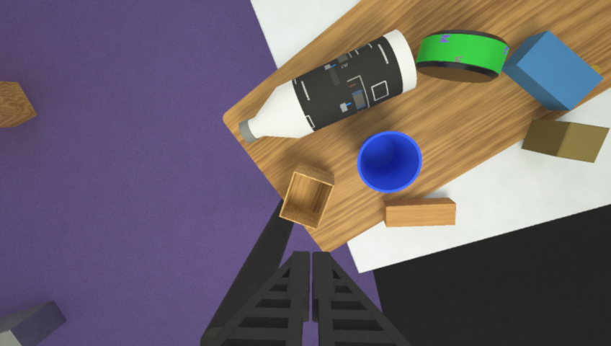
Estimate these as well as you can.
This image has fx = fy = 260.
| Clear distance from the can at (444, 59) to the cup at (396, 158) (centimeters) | 7.4 |
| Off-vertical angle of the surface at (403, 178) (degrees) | 8 |
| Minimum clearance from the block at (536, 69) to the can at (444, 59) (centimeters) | 2.5 |
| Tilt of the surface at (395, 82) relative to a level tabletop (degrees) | 35 |
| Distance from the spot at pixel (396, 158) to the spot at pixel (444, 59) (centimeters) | 13.1 |
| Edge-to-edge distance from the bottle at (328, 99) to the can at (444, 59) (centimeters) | 0.9 |
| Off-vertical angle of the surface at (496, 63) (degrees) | 57 |
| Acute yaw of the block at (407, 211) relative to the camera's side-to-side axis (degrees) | 5 |
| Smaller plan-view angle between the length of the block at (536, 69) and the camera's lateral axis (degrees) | 37 |
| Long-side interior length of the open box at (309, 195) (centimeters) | 6.2 |
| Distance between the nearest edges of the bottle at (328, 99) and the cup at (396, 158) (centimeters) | 3.2 |
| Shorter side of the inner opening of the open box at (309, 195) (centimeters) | 5.0 |
